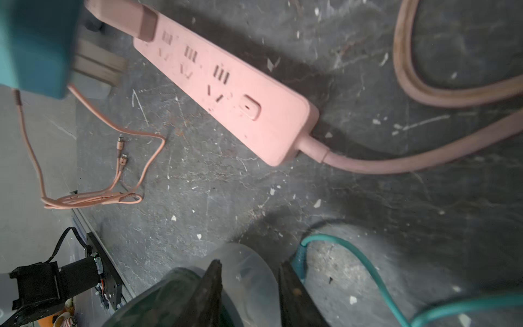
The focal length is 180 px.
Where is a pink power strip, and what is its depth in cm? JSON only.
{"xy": [264, 112], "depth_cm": 11.8}
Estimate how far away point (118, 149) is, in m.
0.320
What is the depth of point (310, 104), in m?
0.104
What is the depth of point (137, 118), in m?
0.279
